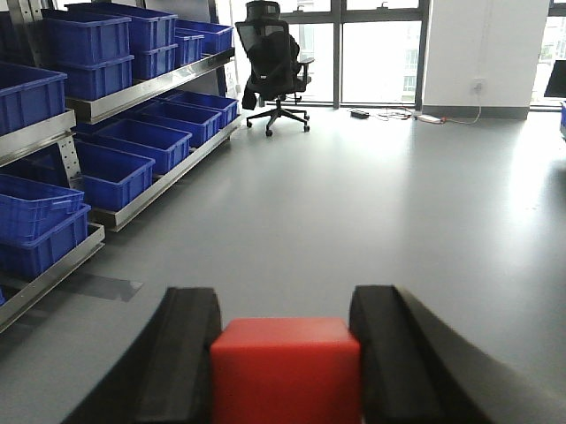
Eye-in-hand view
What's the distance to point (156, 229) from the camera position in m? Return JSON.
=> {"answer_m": 2.37}
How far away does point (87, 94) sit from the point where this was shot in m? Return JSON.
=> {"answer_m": 1.81}
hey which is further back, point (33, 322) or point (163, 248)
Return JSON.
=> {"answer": "point (163, 248)"}
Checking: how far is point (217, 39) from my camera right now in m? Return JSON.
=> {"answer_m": 3.01}
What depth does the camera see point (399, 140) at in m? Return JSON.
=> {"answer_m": 3.46}
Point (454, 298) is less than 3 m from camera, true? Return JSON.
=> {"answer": true}
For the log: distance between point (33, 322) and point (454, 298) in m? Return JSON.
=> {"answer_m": 1.64}
